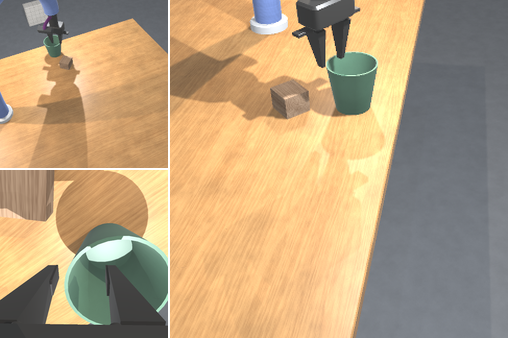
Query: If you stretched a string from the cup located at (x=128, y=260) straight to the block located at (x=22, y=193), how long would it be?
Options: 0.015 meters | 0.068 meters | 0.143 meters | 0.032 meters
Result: 0.143 meters
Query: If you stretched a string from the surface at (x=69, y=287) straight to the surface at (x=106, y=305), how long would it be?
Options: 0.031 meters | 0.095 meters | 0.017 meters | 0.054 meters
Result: 0.054 meters
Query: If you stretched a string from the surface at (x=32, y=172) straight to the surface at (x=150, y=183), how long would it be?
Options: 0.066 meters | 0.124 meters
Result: 0.124 meters
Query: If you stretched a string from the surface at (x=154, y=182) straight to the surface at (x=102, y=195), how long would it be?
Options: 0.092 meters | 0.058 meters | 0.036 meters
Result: 0.058 meters
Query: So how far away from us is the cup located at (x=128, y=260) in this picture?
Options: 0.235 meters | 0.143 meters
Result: 0.235 meters
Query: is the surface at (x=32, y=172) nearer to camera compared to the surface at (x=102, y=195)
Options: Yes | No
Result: Yes
